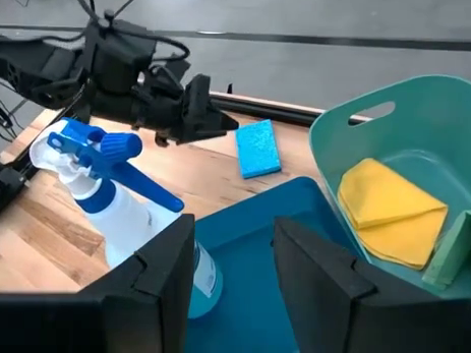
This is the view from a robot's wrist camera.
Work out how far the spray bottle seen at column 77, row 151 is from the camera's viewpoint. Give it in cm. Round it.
21

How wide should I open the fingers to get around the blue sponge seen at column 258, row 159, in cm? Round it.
6

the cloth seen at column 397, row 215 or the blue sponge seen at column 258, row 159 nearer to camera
cloth

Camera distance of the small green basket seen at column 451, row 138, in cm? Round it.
41

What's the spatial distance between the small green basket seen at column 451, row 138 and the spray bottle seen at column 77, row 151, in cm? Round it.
44

